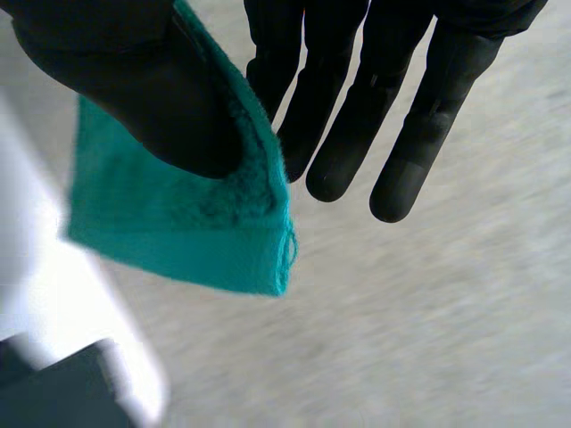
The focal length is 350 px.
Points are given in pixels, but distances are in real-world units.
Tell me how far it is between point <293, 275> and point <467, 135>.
I get 385 mm.
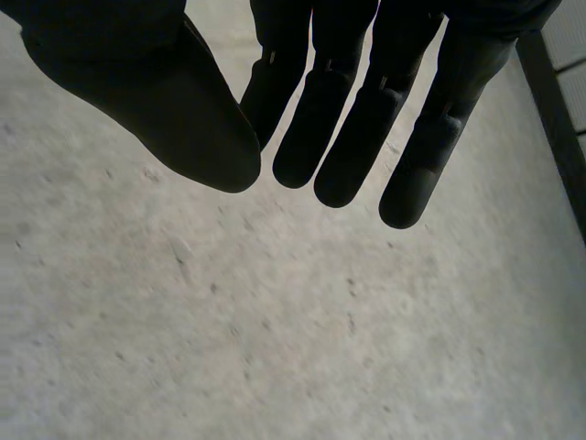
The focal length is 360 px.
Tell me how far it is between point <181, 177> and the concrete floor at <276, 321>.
I get 275 mm.
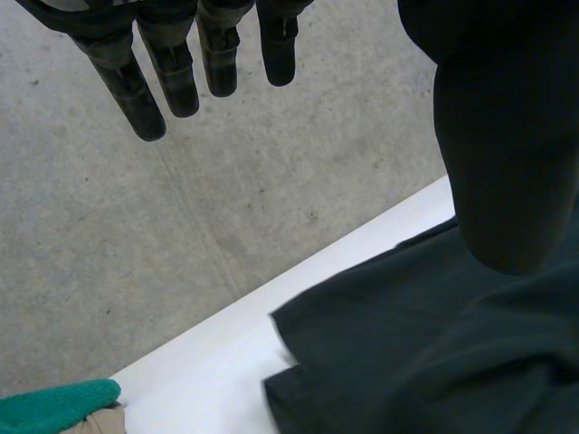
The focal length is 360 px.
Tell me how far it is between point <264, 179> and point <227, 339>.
I get 327 mm.
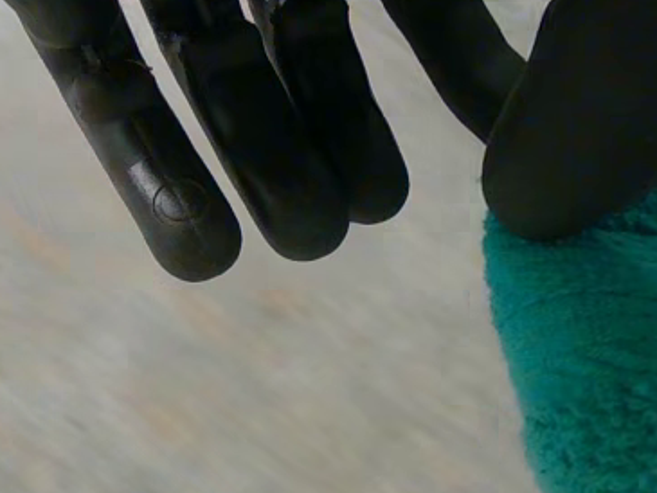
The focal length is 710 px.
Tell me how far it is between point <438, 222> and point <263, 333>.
I get 179 mm.
